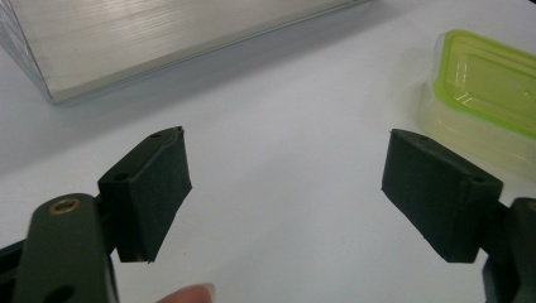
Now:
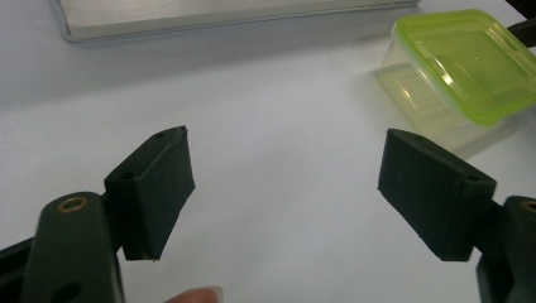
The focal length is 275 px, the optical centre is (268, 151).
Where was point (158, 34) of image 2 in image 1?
[130, 81]
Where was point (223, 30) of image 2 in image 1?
[189, 65]
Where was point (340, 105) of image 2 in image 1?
[307, 113]
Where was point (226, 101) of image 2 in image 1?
[197, 131]
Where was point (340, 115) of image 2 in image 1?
[307, 123]
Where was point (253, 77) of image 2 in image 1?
[220, 103]
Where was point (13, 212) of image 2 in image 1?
hidden
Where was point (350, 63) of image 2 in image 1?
[315, 70]
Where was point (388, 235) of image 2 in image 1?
[362, 231]
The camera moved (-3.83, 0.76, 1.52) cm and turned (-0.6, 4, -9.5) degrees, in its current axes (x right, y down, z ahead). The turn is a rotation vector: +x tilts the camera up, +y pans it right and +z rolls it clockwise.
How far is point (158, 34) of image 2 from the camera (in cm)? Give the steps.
Match in image 1: (130, 81)
Lens distortion: small
Without the rotation = (130, 81) rotated by (0.6, -4, 9.5) degrees = (119, 51)
Parallax in x = 119 - 158 = -39 px
Pixels from centre = 119 - 268 = -149 px
Depth = (focal length · move right - pixels from centre · move ahead) / parallax = (275 · (-3.83) - (-149) · 1.52) / (-39) = (-1053.25 - (-226.48)) / (-39) = -826.77 / (-39) = 21.2 cm
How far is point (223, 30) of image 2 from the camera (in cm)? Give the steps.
Match in image 1: (189, 65)
Lens distortion: small
Without the rotation = (189, 65) rotated by (0.6, -4, 9.5) degrees = (184, 46)
Parallax in x = 184 - 223 = -39 px
Pixels from centre = 184 - 268 = -84 px
Depth = (focal length · move right - pixels from centre · move ahead) / parallax = (275 · (-3.83) - (-84) · 1.52) / (-39) = (-1053.25 - (-127.68)) / (-39) = -925.57 / (-39) = 23.7 cm
